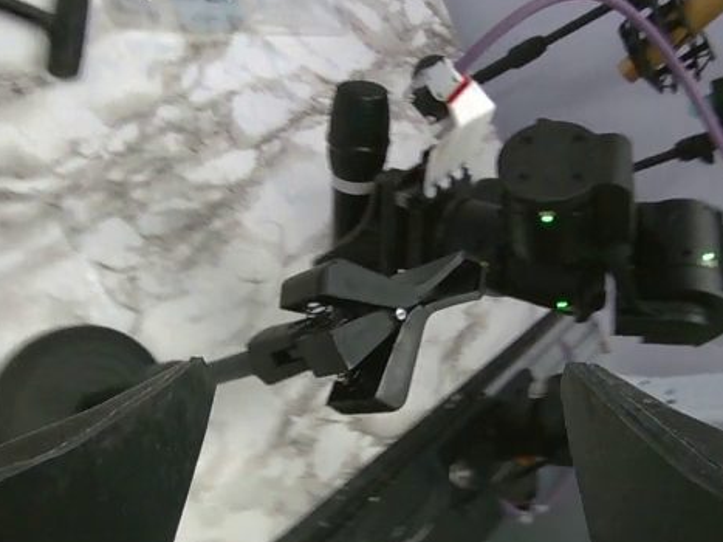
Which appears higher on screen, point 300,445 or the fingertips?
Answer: The fingertips are higher in the frame.
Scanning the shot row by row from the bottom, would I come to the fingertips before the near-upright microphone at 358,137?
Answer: Yes.
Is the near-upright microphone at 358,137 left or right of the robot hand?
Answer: Hmm, left.
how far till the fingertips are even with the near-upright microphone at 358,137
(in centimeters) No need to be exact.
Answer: 26 centimeters more.
